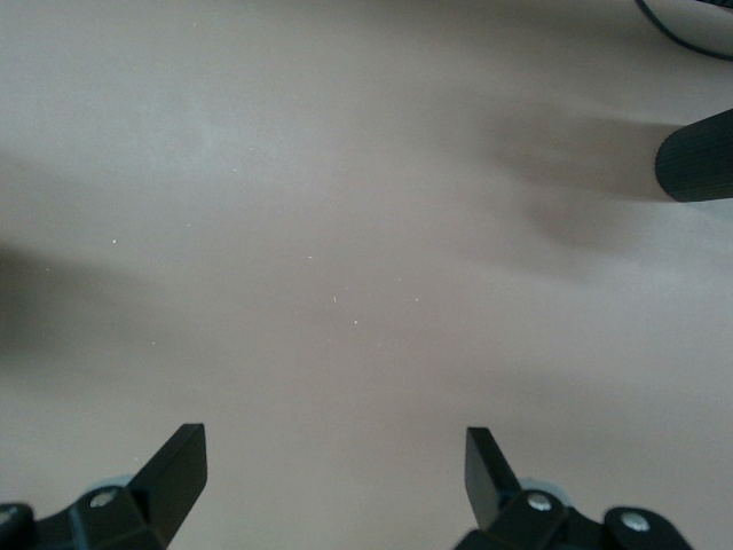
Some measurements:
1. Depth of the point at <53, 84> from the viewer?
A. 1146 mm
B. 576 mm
B.
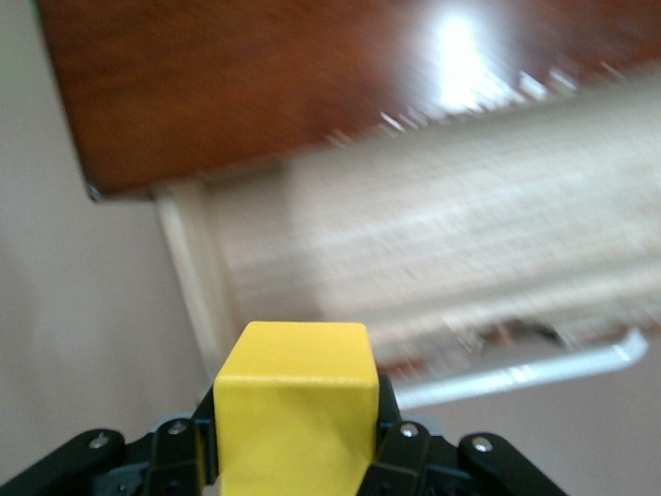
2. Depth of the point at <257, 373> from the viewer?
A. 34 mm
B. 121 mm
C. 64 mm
B.
